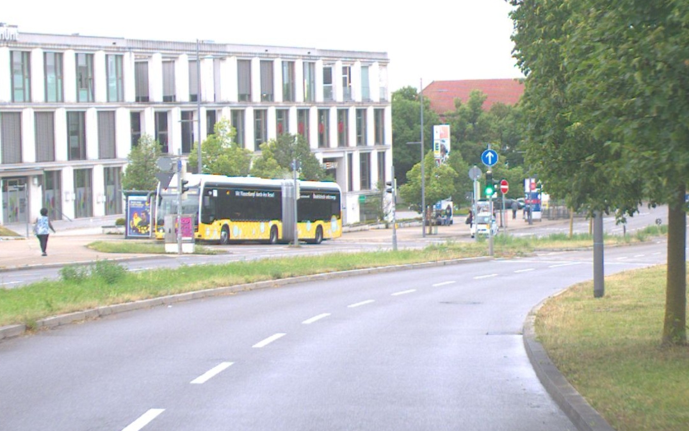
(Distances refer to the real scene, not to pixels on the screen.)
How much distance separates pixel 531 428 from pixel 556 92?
17.3ft

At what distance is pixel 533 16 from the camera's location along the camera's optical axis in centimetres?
2394

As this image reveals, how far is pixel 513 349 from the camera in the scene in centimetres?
2641

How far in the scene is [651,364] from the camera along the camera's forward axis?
21.3m

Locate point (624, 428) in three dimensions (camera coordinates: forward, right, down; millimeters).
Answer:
(15368, 1965, 1487)

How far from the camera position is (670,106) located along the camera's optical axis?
41.2 ft

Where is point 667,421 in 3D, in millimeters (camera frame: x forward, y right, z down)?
(15754, 2322, 1472)

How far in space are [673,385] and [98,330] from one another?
12055 mm

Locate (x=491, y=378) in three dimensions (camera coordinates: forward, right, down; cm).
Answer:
(2175, 146, 160)

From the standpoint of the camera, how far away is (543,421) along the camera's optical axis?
17216 millimetres

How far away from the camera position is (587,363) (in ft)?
72.2

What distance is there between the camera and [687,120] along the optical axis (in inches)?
488

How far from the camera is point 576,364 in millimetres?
22024

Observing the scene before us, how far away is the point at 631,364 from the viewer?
71.2ft
